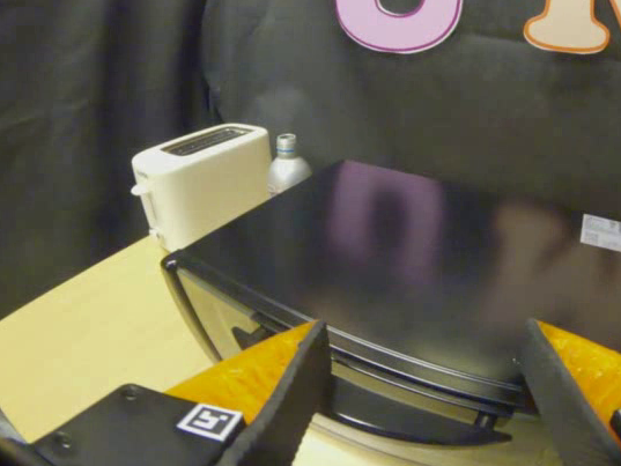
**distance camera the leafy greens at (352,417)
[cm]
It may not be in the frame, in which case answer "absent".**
absent

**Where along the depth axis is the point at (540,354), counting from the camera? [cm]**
11.1

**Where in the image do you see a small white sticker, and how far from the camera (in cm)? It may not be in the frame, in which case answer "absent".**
(611,235), 21.2 centimetres

